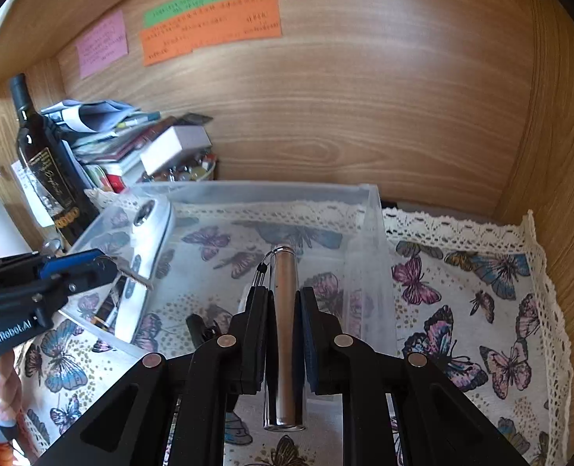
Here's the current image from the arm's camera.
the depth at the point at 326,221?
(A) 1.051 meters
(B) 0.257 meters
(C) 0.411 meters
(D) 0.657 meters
(B)
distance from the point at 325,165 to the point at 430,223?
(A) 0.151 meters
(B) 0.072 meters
(A)
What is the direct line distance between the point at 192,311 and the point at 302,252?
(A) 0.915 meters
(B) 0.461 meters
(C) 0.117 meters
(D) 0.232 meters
(C)
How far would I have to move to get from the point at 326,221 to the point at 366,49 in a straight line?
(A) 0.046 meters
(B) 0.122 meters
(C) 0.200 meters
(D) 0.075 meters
(C)
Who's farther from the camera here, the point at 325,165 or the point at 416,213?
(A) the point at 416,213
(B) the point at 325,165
(B)
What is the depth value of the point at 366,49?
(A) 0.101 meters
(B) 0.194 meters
(B)
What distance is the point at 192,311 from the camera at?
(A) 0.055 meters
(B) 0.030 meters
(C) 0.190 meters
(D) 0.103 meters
(C)
